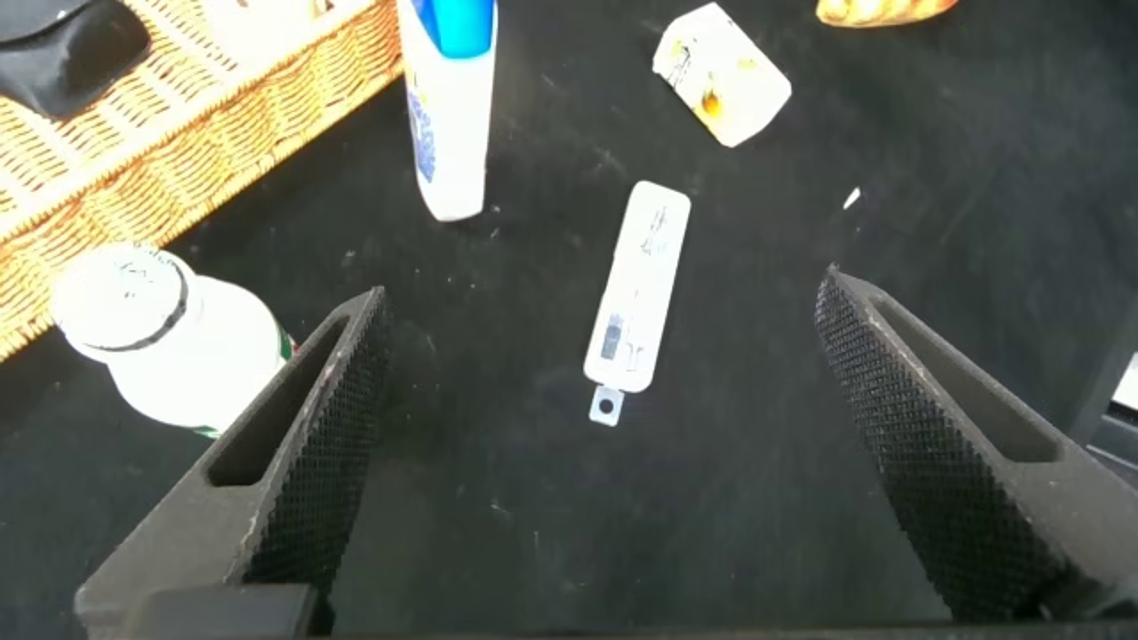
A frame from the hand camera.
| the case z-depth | 328 millimeters |
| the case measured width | 38 millimeters |
